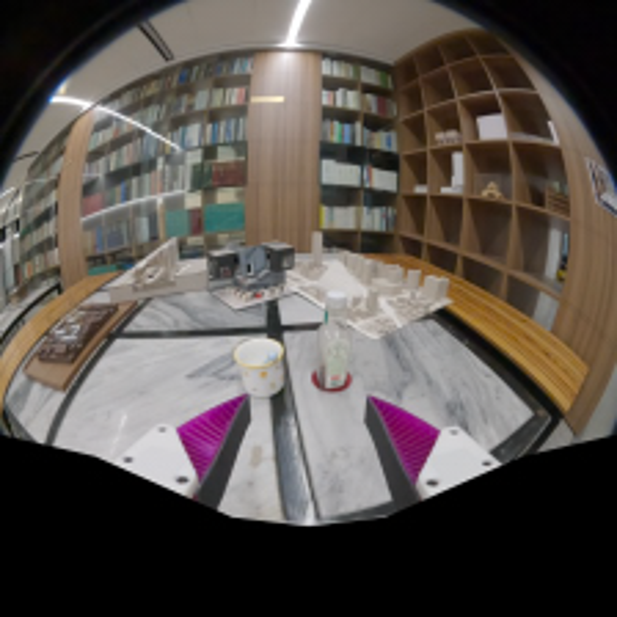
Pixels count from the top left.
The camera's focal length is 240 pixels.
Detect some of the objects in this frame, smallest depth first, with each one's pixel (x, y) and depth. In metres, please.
1. clear glass bottle: [334, 337]; 0.436 m
2. white cup: [260, 362]; 0.507 m
3. white architectural model: [163, 271]; 0.969 m
4. white architectural model: [381, 296]; 0.990 m
5. white box: [458, 169]; 1.460 m
6. book: [177, 224]; 2.165 m
7. book: [196, 227]; 2.221 m
8. book: [221, 218]; 2.232 m
9. wooden bookshelf: [359, 152]; 2.366 m

